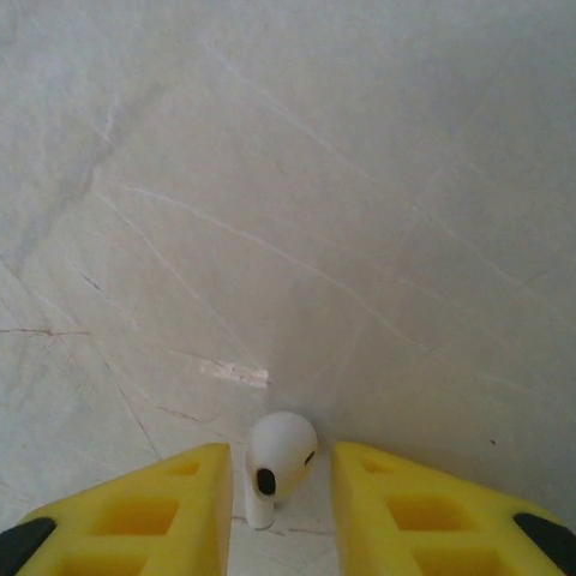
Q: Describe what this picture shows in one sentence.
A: A white earbud lies on a pale, veined stone-like surface between two yellow gripper fingers.
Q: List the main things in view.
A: Earbud, two yellow gripper fingers, marbled surface
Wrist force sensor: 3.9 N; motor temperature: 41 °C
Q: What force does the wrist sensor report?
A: 3.9 N
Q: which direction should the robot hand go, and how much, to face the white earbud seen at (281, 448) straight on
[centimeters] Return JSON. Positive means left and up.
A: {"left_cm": 0.0, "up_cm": 0.6}
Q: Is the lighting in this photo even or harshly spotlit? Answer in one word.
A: Even
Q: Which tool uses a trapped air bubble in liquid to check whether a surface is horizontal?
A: A spirit level
